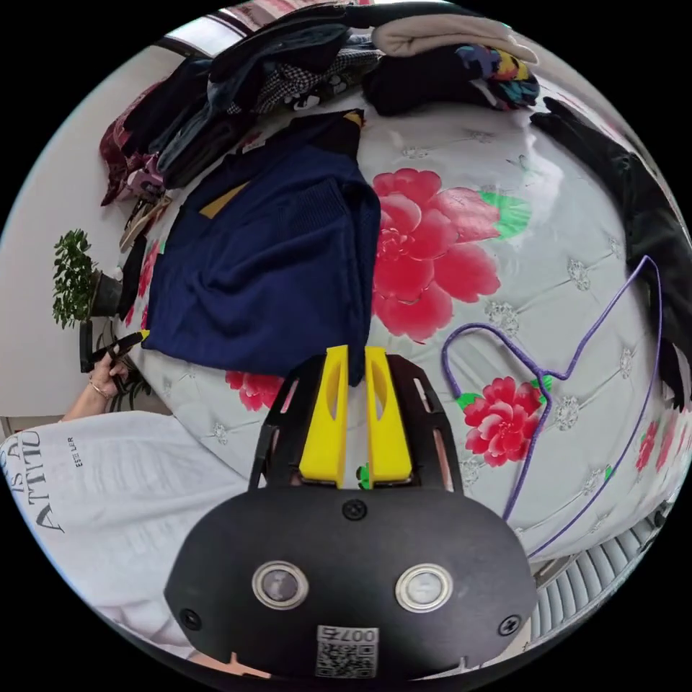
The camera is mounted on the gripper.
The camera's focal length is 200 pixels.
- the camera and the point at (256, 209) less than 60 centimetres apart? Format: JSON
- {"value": true}
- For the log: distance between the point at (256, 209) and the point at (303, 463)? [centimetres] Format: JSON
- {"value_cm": 33.4}
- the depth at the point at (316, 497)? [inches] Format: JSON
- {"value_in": 1.8}
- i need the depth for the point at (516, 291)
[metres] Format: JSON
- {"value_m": 0.140}
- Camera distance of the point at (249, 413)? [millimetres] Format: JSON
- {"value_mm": 233}
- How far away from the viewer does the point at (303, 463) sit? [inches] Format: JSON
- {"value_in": 2.4}
